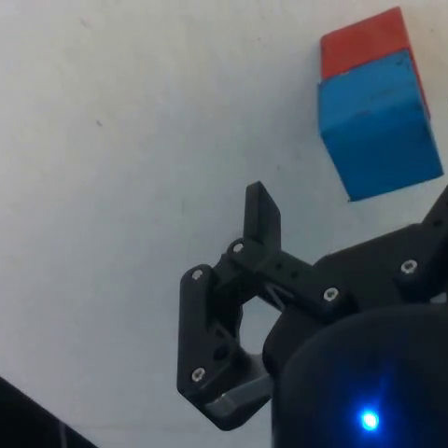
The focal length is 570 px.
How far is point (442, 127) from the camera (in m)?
0.384
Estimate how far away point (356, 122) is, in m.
0.263
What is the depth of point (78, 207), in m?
0.438
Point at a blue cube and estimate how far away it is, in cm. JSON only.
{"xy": [373, 117], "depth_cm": 26.1}
